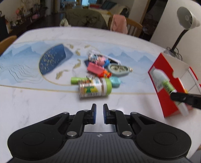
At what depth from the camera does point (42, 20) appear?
250.9 centimetres

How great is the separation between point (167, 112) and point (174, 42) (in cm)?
89.1

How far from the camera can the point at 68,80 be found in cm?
26.7

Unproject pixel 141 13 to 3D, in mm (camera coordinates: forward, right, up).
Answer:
(1505, 920, 1548)

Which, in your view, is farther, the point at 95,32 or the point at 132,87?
the point at 95,32

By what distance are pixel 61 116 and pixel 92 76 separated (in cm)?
21.0

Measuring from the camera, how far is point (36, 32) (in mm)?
431

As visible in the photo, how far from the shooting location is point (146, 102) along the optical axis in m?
0.269

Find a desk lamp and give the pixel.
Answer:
[188, 17]

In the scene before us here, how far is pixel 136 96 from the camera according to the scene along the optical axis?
0.276 metres

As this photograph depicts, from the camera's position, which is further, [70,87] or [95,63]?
[95,63]

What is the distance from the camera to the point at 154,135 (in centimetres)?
5.1

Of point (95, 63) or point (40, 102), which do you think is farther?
point (95, 63)

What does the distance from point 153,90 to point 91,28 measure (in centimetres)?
50.5

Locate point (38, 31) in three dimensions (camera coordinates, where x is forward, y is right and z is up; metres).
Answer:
(0.442, -0.395, 0.337)

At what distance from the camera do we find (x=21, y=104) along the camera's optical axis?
18.8 centimetres

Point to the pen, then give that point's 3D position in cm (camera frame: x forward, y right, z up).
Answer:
[165,81], at (17.9, 15.3, 0.4)

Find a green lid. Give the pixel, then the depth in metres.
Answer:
(108,86), 0.228 metres

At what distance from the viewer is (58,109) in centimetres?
20.9

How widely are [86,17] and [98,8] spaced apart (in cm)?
187.1
